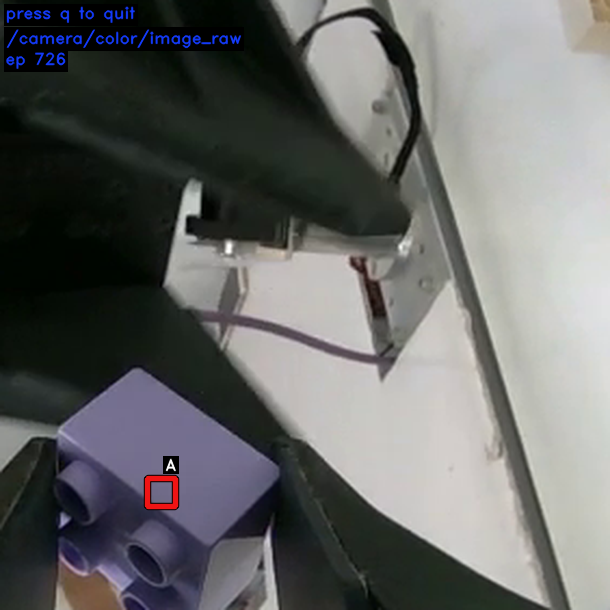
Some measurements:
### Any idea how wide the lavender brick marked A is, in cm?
3.9 centimetres

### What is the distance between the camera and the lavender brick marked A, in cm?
12.6 centimetres

